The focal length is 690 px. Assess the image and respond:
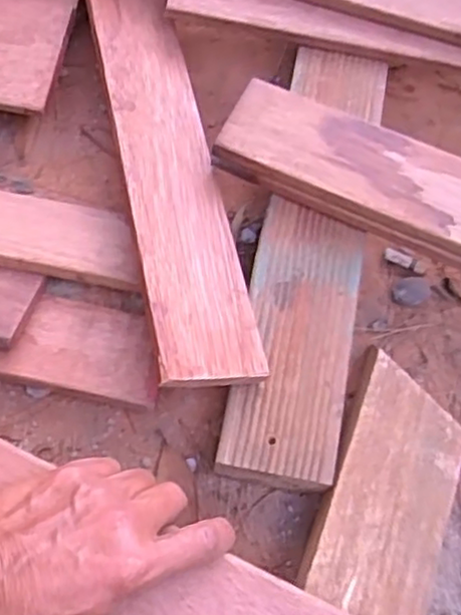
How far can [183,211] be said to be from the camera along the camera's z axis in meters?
0.449

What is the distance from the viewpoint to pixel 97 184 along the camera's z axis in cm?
52.8

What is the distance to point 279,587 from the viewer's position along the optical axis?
14.29 inches

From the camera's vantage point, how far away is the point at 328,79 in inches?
20.33

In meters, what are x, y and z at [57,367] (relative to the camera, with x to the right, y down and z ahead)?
(-0.110, 0.038, 0.438)

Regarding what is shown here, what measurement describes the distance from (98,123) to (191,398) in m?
0.242

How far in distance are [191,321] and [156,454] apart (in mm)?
98

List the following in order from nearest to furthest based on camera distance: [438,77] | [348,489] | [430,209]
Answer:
[348,489]
[430,209]
[438,77]

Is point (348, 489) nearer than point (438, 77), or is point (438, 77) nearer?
point (348, 489)

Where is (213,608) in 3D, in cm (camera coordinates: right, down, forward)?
(-0.9, 15.5, 35.6)

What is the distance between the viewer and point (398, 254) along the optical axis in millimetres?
513

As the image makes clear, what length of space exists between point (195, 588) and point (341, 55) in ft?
1.259

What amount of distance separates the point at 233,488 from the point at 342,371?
4.05 inches

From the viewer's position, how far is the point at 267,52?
57.4 centimetres

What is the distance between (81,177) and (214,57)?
156 millimetres

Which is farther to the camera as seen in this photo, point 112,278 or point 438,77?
point 438,77

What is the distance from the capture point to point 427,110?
57.4 centimetres

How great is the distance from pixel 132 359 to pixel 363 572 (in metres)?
0.188

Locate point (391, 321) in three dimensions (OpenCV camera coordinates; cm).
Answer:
(11.3, 1.0, 49.2)

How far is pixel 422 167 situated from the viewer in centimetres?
46.0

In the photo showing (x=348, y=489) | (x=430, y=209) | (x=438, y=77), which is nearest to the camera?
(x=348, y=489)

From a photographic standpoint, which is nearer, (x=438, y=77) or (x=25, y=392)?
(x=25, y=392)

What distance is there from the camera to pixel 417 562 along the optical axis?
38.8cm
